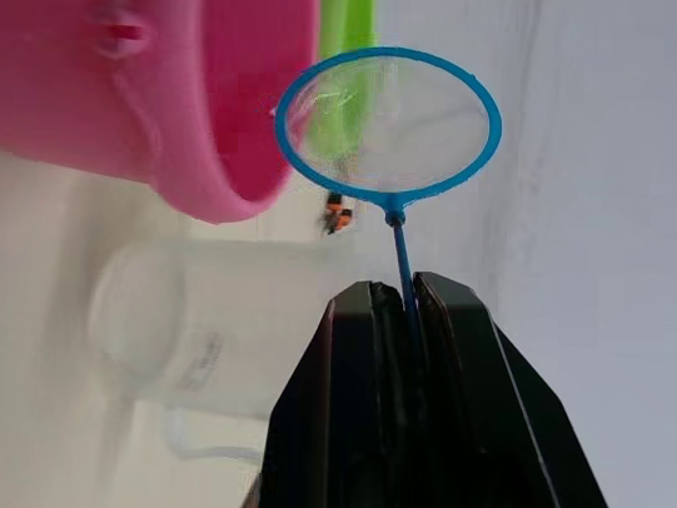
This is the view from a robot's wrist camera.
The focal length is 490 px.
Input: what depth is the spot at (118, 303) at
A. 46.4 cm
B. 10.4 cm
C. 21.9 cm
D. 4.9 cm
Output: C
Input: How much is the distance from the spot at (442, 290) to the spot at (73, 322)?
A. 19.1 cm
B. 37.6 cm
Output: A
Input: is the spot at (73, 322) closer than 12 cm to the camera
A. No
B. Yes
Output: A
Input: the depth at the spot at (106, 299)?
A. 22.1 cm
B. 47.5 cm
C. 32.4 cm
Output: A
